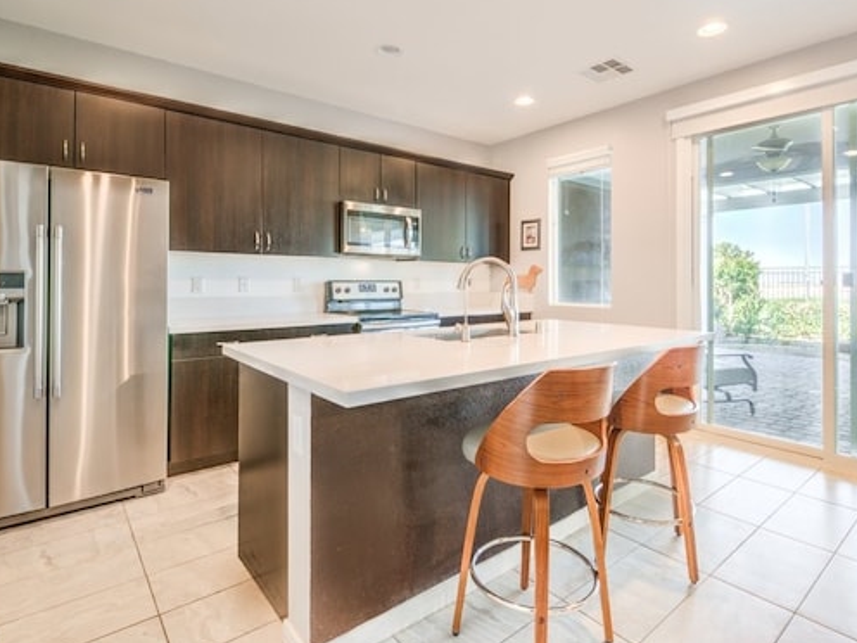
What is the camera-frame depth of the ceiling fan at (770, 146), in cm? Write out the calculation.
Edges: (788, 138), (760, 169)
Real size parallel to the image plane ≈ 29.5 cm
Size in the image = √((788 - 760)² + (169 - 138)²) = 42 px
Focal length ≈ 490 px
Distance = focal length × real size / size in the image = 490 × 29.5 / 42 = 344.2 cm
